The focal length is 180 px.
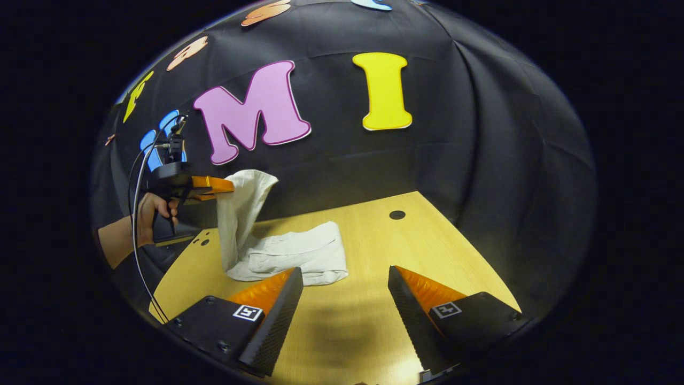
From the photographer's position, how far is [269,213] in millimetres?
612

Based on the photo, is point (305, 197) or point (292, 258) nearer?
point (292, 258)

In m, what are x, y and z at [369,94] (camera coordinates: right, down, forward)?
(0.076, -0.331, 0.407)

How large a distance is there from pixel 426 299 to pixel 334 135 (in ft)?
1.579

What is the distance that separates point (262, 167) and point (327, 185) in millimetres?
226

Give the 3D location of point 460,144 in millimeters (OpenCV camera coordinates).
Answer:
(430, -218, 490)

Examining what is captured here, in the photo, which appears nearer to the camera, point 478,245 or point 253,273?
point 253,273

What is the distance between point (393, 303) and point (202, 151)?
2.335 feet

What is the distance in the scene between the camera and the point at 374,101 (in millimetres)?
418

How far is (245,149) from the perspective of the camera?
44.6cm

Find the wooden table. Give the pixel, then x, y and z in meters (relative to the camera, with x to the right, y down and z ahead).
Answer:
(374, 320), at (0.059, 0.265, 0.240)

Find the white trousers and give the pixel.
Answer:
(299, 251)

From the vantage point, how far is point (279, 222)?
63.5 cm

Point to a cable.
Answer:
[135,213]

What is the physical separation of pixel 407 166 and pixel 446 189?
0.711 ft

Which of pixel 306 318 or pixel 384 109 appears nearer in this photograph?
pixel 306 318

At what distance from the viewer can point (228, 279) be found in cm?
37.4

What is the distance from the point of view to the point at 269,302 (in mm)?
84

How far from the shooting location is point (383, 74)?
37.1cm

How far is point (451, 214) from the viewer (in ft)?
2.095
